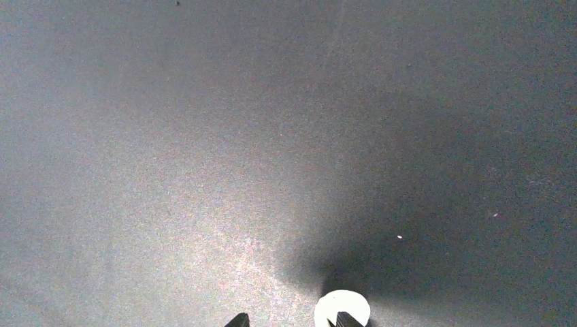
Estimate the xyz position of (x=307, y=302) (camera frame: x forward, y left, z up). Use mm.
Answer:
(128, -10, -60)

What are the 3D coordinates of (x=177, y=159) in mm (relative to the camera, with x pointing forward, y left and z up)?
(148, 54, 3)

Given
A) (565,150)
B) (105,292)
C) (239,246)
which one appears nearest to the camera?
(565,150)

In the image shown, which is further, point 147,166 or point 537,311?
point 147,166

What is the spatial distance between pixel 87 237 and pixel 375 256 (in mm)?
157

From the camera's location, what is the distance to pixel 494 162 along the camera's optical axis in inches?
4.22

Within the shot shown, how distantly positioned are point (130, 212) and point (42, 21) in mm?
132

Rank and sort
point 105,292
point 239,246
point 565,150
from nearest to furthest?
1. point 565,150
2. point 239,246
3. point 105,292

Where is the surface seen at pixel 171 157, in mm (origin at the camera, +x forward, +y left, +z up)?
(149, 58, 3)

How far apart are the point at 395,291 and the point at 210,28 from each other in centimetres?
14.4

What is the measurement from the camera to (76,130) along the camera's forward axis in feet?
0.555

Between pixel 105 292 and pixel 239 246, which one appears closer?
pixel 239 246

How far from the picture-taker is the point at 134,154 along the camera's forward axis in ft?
0.514

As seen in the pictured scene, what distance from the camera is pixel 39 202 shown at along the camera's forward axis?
17.8 cm

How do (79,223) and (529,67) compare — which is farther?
(79,223)

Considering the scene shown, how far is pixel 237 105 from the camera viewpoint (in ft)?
0.454

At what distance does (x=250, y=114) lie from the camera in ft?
0.448

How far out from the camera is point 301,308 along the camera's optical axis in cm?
12.9

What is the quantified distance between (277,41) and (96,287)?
164 mm

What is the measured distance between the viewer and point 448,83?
112 millimetres

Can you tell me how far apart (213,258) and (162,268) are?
0.100ft

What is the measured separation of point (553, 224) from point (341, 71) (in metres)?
0.095

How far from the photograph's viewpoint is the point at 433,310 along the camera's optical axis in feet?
0.371
